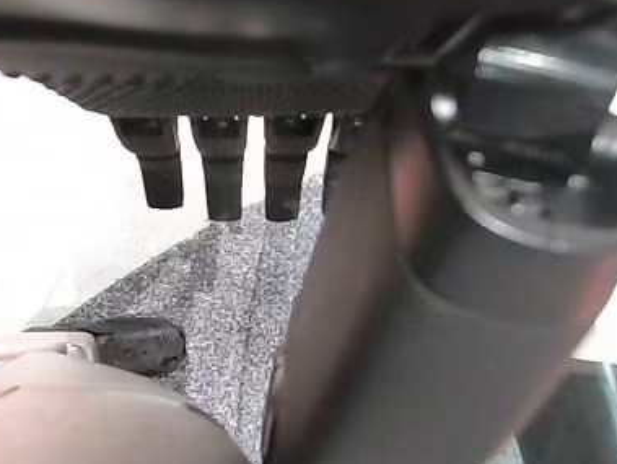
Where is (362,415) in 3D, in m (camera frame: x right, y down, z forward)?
(0.009, 0.031, 0.084)

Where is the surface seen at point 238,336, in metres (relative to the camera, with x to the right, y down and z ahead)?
(-0.092, 0.135, 0.631)

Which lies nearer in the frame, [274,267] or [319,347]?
[319,347]

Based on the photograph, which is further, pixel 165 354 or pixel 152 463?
pixel 165 354

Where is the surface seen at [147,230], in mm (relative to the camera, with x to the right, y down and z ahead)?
(-210, -2, 622)

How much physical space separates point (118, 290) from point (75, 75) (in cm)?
58.0

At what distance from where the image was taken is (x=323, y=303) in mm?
84

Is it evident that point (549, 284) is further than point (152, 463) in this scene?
No

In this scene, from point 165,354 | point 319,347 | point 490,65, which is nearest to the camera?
point 490,65

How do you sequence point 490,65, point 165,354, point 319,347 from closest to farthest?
point 490,65 → point 319,347 → point 165,354

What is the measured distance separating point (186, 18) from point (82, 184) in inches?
24.51

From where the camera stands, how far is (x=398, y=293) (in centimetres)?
6.8

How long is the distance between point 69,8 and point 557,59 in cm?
5.4

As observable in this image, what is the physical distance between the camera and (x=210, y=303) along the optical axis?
629mm

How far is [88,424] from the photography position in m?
0.087

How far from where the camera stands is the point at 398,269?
6.7 cm

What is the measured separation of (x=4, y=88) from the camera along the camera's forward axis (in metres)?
0.611

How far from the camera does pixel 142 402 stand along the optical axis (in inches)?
4.18

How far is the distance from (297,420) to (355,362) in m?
0.024

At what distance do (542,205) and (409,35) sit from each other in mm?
25

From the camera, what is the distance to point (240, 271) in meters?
0.647

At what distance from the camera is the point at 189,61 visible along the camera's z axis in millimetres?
62

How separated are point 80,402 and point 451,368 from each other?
71 millimetres
